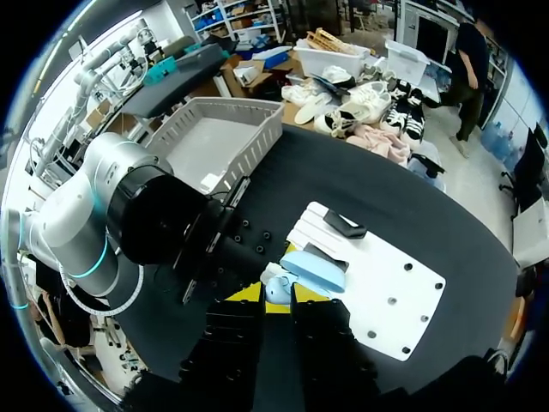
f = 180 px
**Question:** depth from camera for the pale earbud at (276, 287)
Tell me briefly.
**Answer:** The distance from the camera to the pale earbud at (276, 287) is 11.0cm.

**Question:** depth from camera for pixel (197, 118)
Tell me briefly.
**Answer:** The distance from the camera to pixel (197, 118) is 48.4cm.

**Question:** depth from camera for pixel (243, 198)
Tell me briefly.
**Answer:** The distance from the camera to pixel (243, 198) is 34.3cm.

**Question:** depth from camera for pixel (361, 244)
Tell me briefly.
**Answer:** The distance from the camera to pixel (361, 244) is 26.3cm.

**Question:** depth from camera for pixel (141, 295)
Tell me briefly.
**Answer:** The distance from the camera to pixel (141, 295) is 30.2cm.

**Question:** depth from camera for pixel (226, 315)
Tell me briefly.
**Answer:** The distance from the camera to pixel (226, 315) is 7.7cm.

